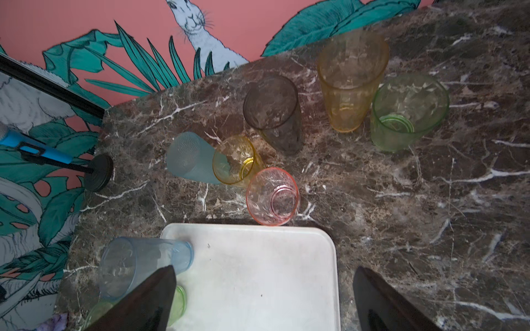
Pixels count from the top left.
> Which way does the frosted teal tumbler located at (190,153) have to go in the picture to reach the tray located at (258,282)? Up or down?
down
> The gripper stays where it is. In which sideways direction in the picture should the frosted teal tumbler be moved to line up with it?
right
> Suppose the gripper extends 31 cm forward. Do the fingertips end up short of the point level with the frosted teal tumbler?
no
